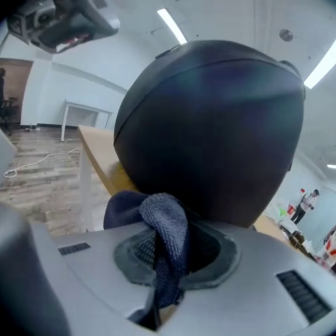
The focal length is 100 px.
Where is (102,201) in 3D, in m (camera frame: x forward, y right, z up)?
(0.905, -0.675, -0.340)

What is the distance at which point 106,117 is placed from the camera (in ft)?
8.712

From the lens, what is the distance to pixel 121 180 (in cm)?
17.6

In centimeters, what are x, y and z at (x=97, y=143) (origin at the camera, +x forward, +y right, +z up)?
(27.3, -21.6, 7.4)

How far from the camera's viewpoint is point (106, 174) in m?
0.172

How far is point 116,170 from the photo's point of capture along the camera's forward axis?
19.7 centimetres

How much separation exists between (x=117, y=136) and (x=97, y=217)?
0.923 meters

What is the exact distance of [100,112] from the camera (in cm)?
174.0

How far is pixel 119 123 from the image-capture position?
15.5cm

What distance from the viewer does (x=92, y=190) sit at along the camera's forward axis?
975 millimetres

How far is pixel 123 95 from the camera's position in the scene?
8.398 feet

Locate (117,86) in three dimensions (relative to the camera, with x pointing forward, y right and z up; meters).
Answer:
(2.280, -1.542, 2.328)

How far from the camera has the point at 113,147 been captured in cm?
29.1
